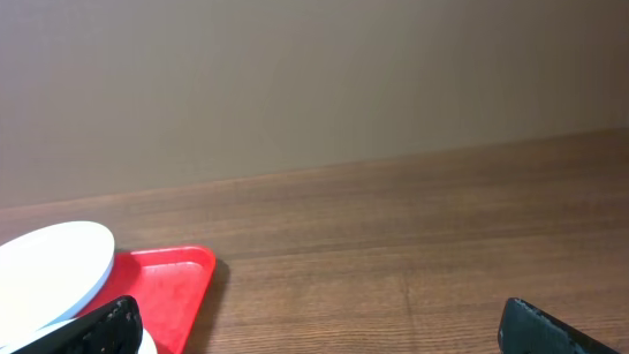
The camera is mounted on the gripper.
What's the depth to point (174, 35)?
0.530 m.
How far does the camera sit from point (173, 144)?
0.605 m.
Identify the one closer to the camera: point (47, 208) or point (184, 29).
Point (184, 29).
If you stretched a string from point (516, 78) straight to point (460, 318), how long would it be?
0.399 m.
What's the depth to point (75, 114)?
0.586 m.
How far is point (460, 318) from where the picture was taken?
0.305 m.
Depth estimate for point (516, 78), please.
0.546 m.
